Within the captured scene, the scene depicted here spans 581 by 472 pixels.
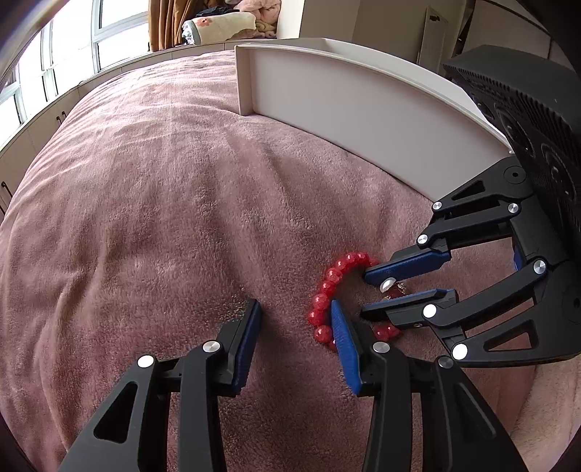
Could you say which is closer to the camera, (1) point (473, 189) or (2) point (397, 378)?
(2) point (397, 378)

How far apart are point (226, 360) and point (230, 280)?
0.171 feet

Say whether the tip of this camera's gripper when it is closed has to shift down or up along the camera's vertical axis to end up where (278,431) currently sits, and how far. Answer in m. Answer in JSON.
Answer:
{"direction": "down", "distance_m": 0.048}

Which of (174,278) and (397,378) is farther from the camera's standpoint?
(174,278)

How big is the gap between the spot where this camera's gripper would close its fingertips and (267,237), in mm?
45

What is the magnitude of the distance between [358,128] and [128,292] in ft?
0.730

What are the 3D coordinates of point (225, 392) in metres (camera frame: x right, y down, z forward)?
(-0.022, 0.047, 0.061)

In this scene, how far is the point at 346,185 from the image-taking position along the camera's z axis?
17.4cm

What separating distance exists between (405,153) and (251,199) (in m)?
0.139

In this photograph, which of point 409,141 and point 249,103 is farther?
point 249,103

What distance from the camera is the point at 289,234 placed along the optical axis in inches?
5.42

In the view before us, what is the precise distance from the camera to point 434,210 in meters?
0.121

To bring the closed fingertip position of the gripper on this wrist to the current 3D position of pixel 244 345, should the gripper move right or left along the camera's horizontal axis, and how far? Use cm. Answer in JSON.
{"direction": "left", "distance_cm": 1.8}

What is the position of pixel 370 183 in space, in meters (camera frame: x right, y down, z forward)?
(0.068, -0.059, 0.181)

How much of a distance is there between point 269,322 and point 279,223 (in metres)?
0.063

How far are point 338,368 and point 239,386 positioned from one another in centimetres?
5.5

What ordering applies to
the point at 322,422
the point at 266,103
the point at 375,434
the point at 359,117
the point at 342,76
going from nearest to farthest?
1. the point at 375,434
2. the point at 322,422
3. the point at 342,76
4. the point at 359,117
5. the point at 266,103

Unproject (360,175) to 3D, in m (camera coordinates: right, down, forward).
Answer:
(0.060, -0.067, 0.185)

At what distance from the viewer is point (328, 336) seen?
0.105m

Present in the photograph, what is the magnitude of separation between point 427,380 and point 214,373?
0.074 m

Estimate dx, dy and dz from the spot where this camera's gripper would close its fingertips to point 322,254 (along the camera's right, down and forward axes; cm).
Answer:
(1.9, -3.3, 0.4)

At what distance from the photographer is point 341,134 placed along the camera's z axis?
0.644 feet

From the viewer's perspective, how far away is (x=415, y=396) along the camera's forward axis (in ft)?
0.302

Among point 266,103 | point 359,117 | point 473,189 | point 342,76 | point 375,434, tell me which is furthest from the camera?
point 266,103

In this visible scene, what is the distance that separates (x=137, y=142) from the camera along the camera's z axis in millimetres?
171

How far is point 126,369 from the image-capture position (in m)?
0.079

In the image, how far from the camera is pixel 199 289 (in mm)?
111
